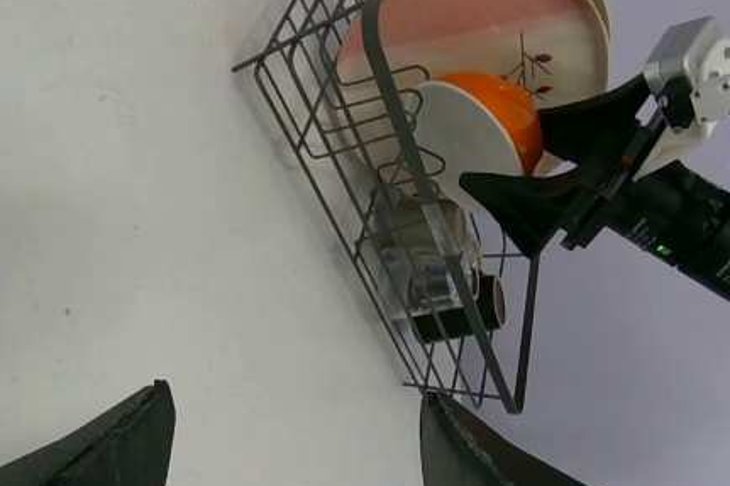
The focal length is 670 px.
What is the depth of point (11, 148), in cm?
28.3
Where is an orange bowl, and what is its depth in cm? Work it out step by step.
Location: (505, 99)
Opposite edges: (469, 71), (543, 150)
Apparent span = √((543 − 469)² + (150 − 71)²) = 108 px
Physical span ≈ 7.4 cm
Depth = focal length × physical span ÷ apparent span = 670 × 7.4 ÷ 108 = 45.9 cm
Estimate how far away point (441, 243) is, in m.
0.45
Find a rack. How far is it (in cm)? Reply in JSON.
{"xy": [348, 136], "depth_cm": 56.2}
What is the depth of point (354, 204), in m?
0.55
